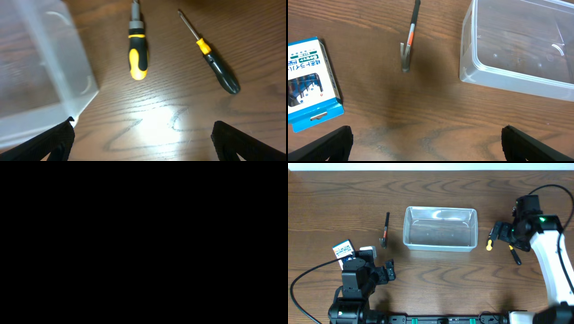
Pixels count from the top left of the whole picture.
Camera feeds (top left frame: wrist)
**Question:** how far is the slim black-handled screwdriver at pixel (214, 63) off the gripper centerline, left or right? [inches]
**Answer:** Estimate: 4.1 inches right.

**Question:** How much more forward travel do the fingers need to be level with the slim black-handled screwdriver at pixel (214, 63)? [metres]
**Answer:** That'd be 0.127 metres.

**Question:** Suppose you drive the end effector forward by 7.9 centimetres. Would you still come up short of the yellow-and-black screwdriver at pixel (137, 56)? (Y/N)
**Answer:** Y.

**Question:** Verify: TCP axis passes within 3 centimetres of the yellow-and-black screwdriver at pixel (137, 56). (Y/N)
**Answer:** Y.

